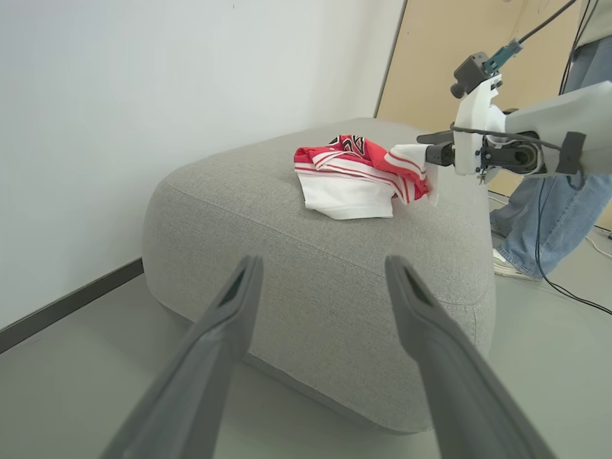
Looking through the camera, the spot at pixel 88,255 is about 67.6 centimeters away.
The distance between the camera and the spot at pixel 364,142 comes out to 48.3 centimeters.
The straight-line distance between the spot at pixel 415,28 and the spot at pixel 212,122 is 148.3 centimeters.
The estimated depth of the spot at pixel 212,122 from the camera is 84.5 centimeters.
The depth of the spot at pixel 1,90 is 46.0 centimeters.
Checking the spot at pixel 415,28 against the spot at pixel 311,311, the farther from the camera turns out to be the spot at pixel 415,28.
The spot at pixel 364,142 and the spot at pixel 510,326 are 74.6 centimeters apart.
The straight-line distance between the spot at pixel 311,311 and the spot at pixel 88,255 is 53.6 centimeters.
